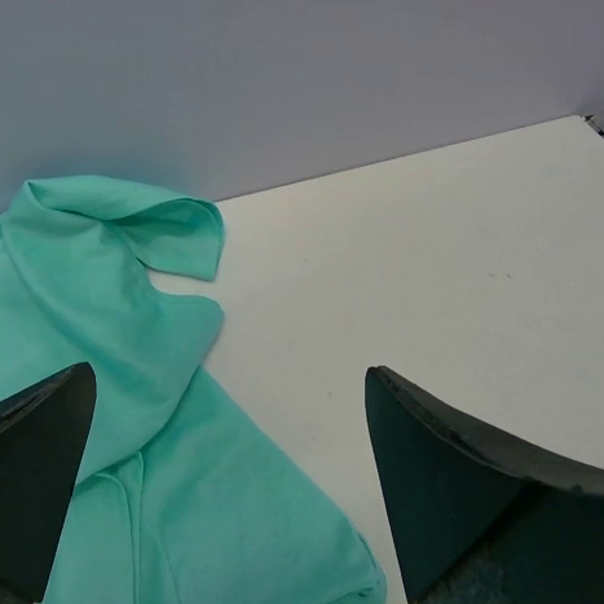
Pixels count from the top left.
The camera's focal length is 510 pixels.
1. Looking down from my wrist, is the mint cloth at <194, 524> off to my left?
yes
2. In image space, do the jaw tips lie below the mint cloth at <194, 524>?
no
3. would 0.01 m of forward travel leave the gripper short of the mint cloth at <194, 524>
yes
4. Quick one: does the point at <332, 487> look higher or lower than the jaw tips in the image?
lower
